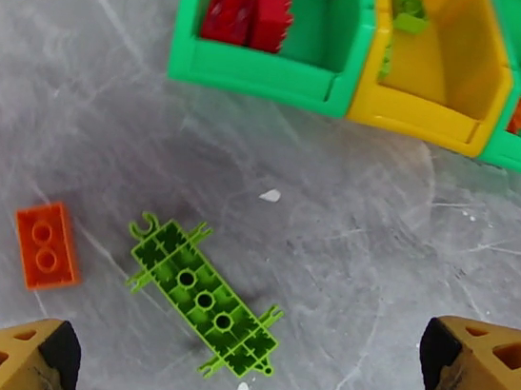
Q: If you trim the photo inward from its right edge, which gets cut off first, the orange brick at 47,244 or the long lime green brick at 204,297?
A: the long lime green brick
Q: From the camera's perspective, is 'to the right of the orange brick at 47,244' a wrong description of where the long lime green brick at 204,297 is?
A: no
